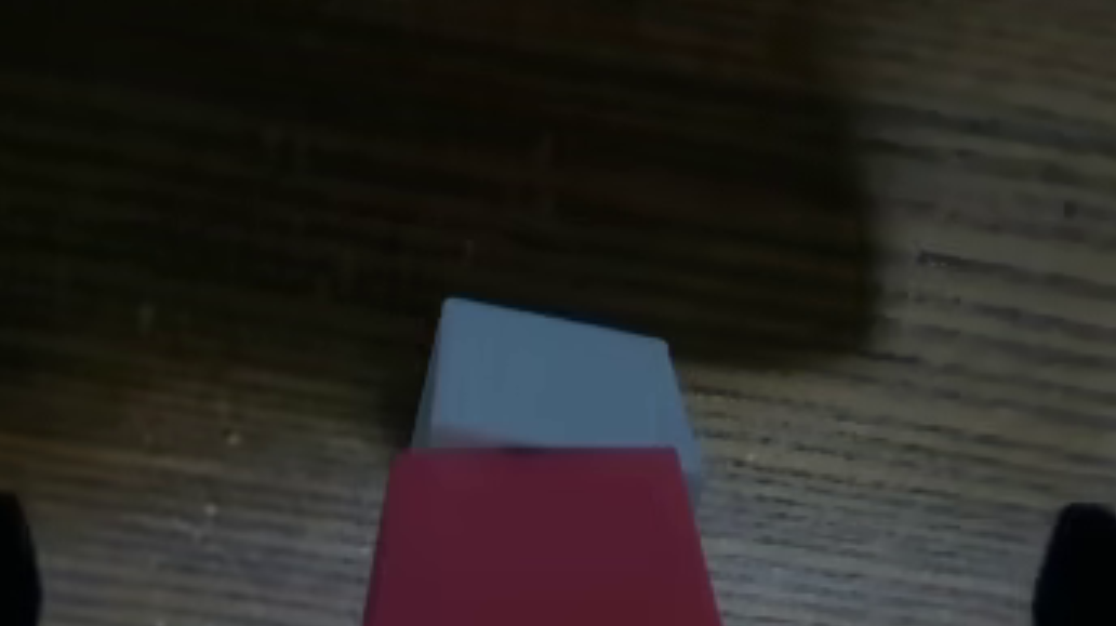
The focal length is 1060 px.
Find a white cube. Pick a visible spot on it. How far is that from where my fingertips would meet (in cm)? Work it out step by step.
Where the fingertips would meet: pixel (524, 566), depth ≈ 9.6 cm
White cube: pixel (546, 381), depth ≈ 10.7 cm
Ahead = object depth − fingertip depth = 10.7 − 9.6 = 1.1 cm
Right of the fingertips ≈ 0.2 cm
Down from the fingertips ≈ -1.5 cm
Distance = √(ahead² + right² + down²) = √(1.1² + 0.2² + (-1.5)²) = 1.9 cm
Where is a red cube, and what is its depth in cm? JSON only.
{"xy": [546, 604], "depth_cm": 7.6}
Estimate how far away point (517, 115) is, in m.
0.11
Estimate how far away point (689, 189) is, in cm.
11.4
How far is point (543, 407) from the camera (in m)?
0.10
